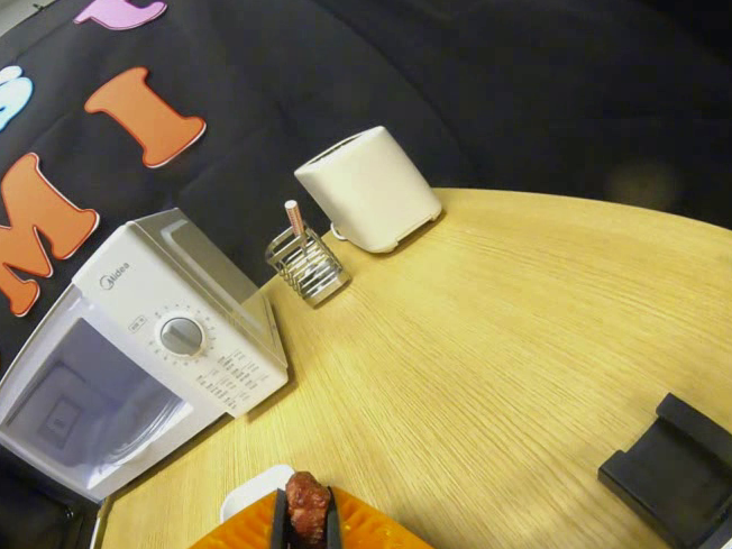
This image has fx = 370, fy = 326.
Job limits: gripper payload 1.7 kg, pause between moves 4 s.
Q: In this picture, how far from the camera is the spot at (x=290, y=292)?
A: About 588 millimeters.
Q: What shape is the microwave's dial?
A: Round
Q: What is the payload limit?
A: The gripper payload limit is 1.7 kg.
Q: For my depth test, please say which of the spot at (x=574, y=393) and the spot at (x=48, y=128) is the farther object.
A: The spot at (x=48, y=128).
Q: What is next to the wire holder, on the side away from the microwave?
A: The white toaster is next to the wire holder on that side.
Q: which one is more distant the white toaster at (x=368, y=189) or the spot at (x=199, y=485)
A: The white toaster at (x=368, y=189).
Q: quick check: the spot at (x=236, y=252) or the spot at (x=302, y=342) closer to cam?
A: The spot at (x=302, y=342).
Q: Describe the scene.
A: A tilted view shows a light wooden table with a white microwave, a small metal wire holder and a white toaster on it. A black object sits near the right edge, and the orange gripper at the bottom has a reddish-brown lump between its fingers. Behind the table hangs a dark cloth with large colourful letters.
